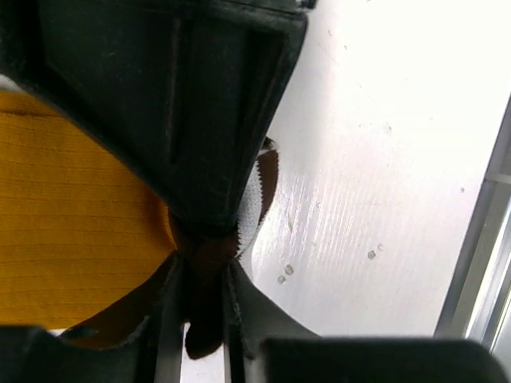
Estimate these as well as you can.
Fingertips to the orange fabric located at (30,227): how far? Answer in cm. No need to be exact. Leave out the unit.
6
